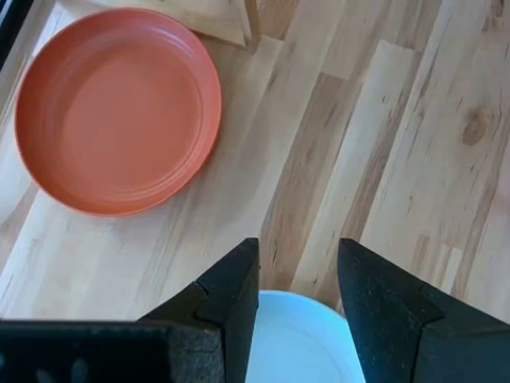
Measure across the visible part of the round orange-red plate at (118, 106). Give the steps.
Real size: about 19.6 cm
Edges: (17, 112), (220, 112)
Size in the image = 220 - 17 = 203 px
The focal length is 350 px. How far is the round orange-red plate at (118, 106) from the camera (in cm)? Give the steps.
Distance from the camera = focal length * real size / size in the image = 350 * 19.6 / 203 = 33.8 cm
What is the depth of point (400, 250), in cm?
30.9
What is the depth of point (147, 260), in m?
0.326
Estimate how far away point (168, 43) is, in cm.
33.6
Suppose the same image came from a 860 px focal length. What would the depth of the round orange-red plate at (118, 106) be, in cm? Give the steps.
Distance from the camera = focal length * real size / size in the image = 860 * 19.6 / 203 = 83.0 cm
